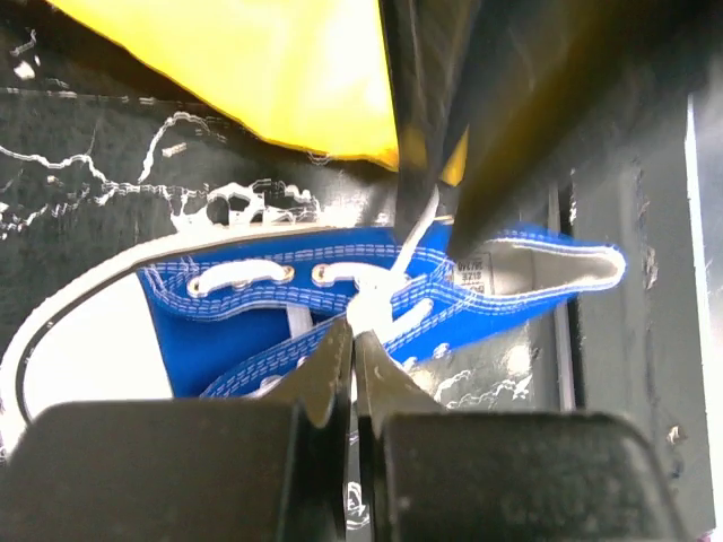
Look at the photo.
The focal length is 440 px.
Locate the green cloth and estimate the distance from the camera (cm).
I don't see any green cloth in this image.
depth of the blue shoe at <227, 328>
The depth is 17.3 centimetres.
Estimate how far from the lens the spot at pixel <229, 291> is.
The camera is 16.8 centimetres from the spot at pixel <229, 291>.
